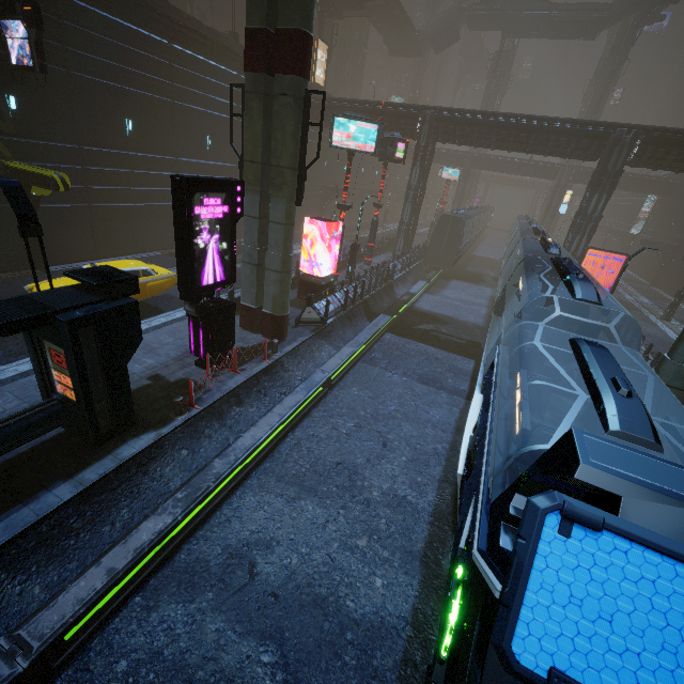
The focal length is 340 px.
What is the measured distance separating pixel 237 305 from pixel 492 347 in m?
11.4

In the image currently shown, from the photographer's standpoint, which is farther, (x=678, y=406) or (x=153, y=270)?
(x=153, y=270)

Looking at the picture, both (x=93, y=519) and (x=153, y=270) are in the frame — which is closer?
(x=93, y=519)

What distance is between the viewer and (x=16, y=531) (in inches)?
249

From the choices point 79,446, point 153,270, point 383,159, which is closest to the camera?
point 79,446

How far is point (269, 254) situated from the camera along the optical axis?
13.0m

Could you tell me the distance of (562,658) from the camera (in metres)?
2.46

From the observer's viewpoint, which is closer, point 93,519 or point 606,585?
point 606,585

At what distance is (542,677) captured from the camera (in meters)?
2.45

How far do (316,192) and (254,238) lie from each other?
99.2 ft

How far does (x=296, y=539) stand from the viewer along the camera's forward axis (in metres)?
8.10

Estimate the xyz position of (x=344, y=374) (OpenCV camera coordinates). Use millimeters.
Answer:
(116, 1421, 14906)

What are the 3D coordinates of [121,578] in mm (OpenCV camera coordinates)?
(-4046, 4340, 6270)

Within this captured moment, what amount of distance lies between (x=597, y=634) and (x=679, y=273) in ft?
163

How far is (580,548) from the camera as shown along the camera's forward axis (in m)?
2.62

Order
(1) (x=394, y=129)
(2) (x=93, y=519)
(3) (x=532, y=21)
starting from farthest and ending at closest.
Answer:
(3) (x=532, y=21) > (1) (x=394, y=129) > (2) (x=93, y=519)

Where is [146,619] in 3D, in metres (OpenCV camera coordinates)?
(-3.61, 5.14, 6.34)

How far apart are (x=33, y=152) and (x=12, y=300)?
14565 mm

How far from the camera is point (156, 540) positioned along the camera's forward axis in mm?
6902

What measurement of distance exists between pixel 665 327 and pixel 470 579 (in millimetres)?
31641

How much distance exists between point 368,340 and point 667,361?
10728 millimetres

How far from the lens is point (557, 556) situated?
264 cm

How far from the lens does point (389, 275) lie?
25.6 meters
